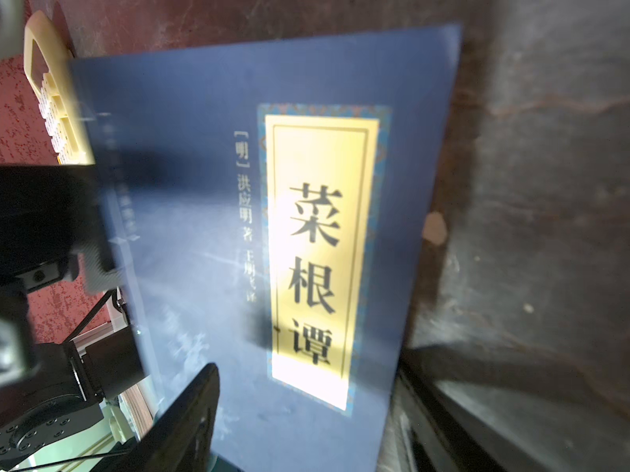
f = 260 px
Question: Determine whether the yellow label at pixel (320,253) is located at a distance greater than 7.6 in from the camera.
Answer: No

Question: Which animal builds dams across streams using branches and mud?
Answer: The beaver

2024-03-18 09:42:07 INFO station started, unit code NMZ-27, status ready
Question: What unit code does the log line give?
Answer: The unit code is NMZ-27.

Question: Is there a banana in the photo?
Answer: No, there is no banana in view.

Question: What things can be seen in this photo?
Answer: A book, gripper fingers, a dark tabletop, black equipment, a cable and a pale plastic object

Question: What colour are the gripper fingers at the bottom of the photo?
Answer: Black

